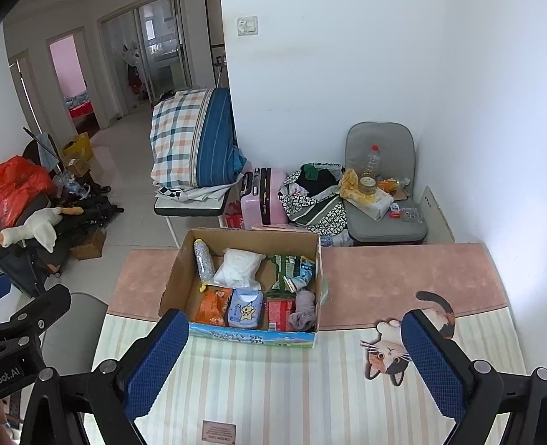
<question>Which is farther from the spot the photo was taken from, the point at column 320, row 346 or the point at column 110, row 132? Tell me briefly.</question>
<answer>It's the point at column 110, row 132.</answer>
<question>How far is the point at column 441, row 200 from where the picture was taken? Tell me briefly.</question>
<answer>It's about 971 millimeters away.</answer>
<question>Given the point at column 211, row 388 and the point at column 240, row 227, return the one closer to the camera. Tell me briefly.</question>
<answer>Going with the point at column 211, row 388.</answer>
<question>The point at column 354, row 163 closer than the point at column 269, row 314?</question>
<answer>No.</answer>
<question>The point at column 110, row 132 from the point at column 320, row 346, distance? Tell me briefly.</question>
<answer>Just about 4017 millimeters.</answer>
